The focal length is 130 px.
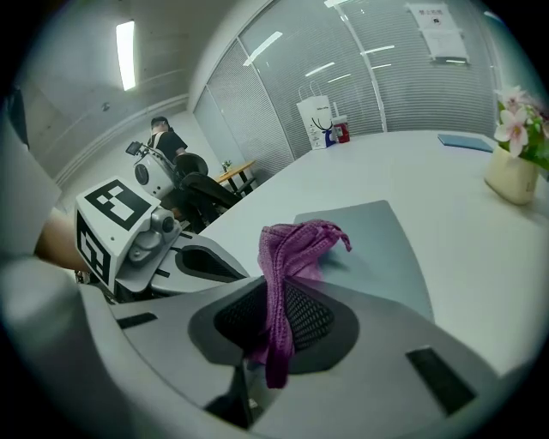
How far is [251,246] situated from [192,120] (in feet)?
13.239

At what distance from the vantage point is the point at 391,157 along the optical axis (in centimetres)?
28.4

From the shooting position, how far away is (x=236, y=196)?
63.3cm

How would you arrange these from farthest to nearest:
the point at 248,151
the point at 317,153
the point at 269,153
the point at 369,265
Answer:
the point at 248,151 → the point at 269,153 → the point at 317,153 → the point at 369,265

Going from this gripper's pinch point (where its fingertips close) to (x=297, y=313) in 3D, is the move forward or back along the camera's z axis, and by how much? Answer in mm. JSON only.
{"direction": "back", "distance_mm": 23}

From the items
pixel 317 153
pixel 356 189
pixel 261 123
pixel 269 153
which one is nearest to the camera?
pixel 356 189

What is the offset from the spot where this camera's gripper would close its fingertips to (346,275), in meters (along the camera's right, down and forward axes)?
(0.079, 0.008, 0.009)

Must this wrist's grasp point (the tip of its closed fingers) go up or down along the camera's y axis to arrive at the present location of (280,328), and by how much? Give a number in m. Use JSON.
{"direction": "down", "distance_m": 0.046}

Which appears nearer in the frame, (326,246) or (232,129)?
(326,246)

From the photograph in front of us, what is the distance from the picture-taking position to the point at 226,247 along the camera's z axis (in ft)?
0.845

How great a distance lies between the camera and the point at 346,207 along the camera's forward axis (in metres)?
0.195

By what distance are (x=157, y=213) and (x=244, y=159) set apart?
2.558 m

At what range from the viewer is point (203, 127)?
259.0cm

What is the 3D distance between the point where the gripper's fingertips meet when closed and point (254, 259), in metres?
0.099

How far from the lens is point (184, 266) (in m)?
0.118

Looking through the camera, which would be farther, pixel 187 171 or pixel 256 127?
pixel 256 127

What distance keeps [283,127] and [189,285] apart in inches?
71.59

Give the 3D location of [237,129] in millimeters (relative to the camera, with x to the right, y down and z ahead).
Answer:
(-681, -1515, 1975)

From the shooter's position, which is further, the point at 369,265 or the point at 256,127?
the point at 256,127

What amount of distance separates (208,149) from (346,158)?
3579mm

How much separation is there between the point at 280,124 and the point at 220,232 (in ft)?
5.480

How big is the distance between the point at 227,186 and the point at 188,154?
218.7cm

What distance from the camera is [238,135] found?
81.48 inches

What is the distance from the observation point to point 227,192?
0.589m

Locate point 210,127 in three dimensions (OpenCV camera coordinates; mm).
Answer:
(-1477, -1992, 2412)

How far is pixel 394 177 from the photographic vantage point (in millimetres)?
215

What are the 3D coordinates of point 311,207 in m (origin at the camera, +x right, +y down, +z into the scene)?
(0.070, -0.015, 0.250)
